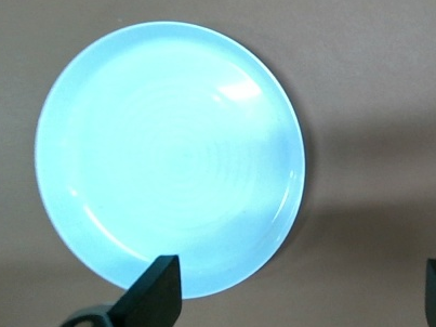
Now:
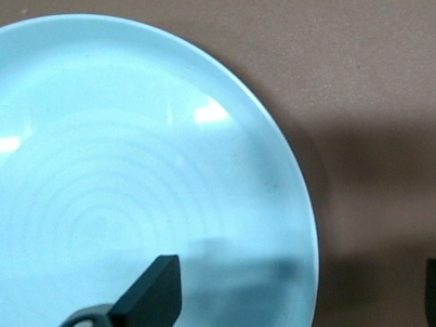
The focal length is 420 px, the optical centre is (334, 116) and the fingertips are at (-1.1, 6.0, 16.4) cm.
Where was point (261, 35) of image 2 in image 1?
[287, 33]
